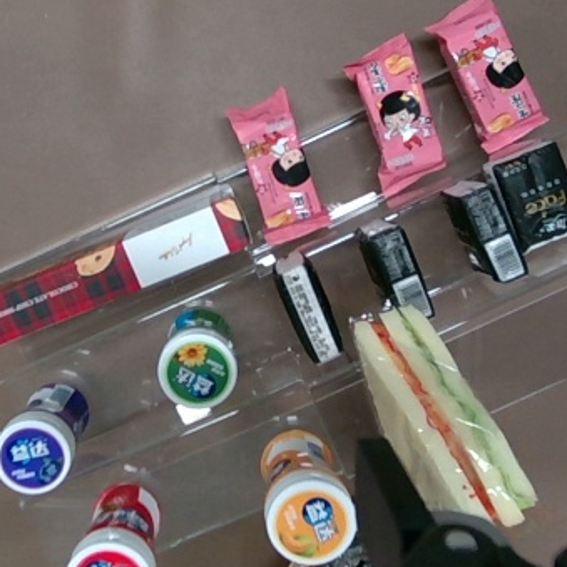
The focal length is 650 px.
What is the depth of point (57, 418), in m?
0.46
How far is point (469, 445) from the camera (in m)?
0.39
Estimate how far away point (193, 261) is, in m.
0.50
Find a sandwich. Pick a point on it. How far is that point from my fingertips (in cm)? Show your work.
Where the fingertips would meet: at (177, 446), depth ≈ 15.5 cm
Sandwich: at (450, 445), depth ≈ 38.9 cm
Ahead = object depth − fingertip depth = 38.9 − 15.5 = 23.4 cm
Right of the fingertips ≈ 15.1 cm
Down from the fingertips ≈ 8.1 cm
Straight-line distance = √(ahead² + right² + down²) = √(23.4² + 15.1² + 8.1²) = 29.0 cm
